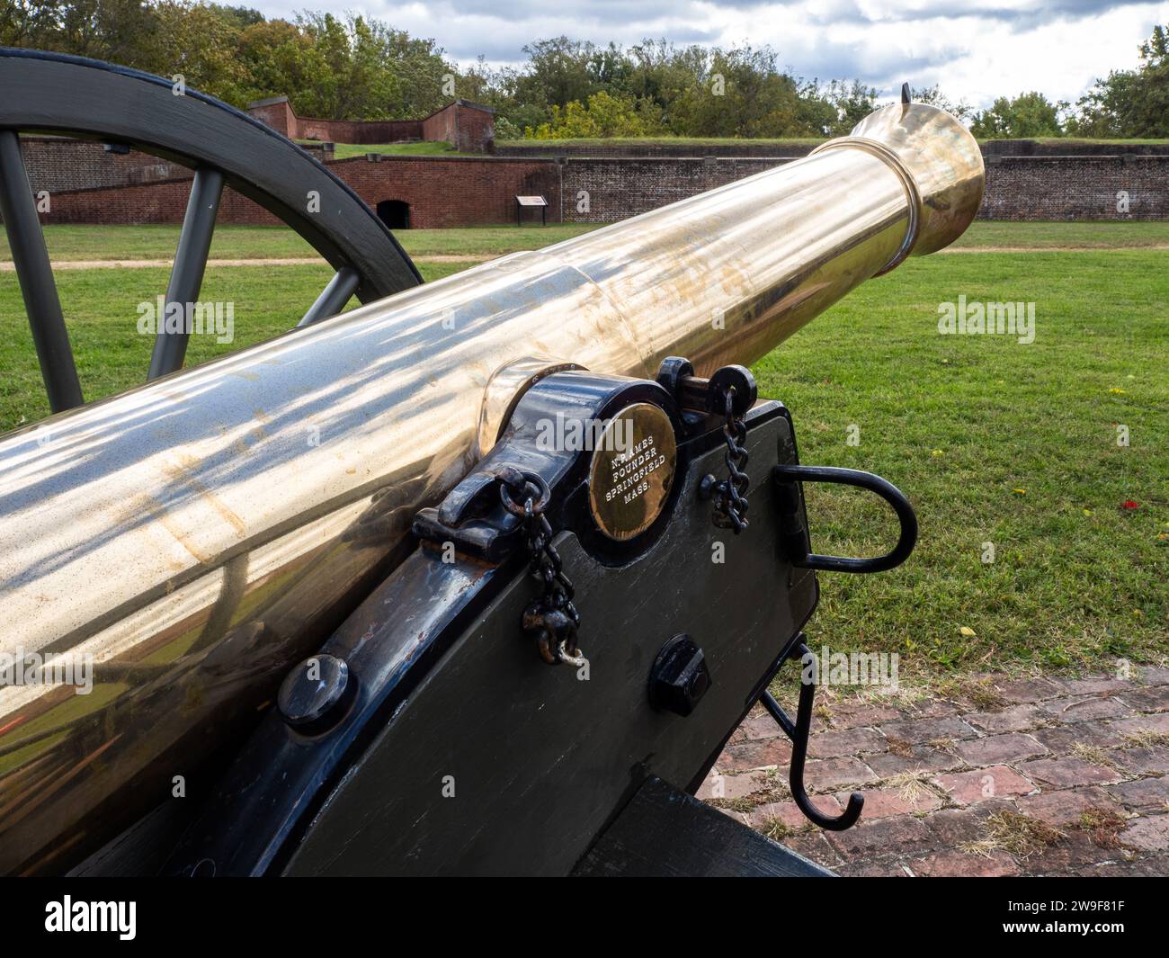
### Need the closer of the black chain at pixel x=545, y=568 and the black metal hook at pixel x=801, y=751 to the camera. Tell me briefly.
I'd say the black chain.

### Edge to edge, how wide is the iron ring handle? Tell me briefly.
0.3 ft

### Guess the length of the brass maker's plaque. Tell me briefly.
0.4 ft or so.

